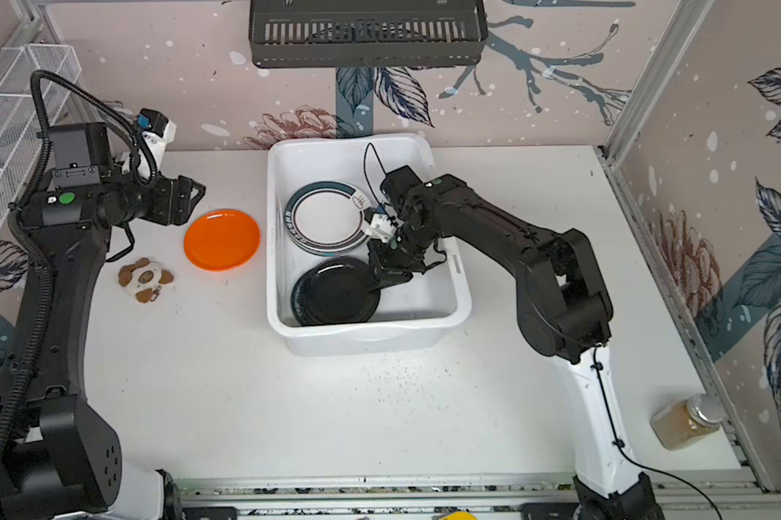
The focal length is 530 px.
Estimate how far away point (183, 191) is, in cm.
72.4
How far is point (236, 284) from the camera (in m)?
1.017
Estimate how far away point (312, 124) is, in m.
1.224
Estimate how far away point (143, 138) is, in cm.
68.7
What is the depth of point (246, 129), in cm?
123.7
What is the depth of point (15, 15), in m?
0.960
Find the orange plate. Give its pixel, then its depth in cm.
(225, 241), 105.7 cm
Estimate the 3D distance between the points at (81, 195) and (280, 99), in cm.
67.7
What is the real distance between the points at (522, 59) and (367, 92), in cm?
32.7
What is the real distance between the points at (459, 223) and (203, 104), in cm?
69.6
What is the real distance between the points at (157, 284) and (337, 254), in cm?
34.2
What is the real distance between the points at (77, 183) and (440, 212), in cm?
46.1
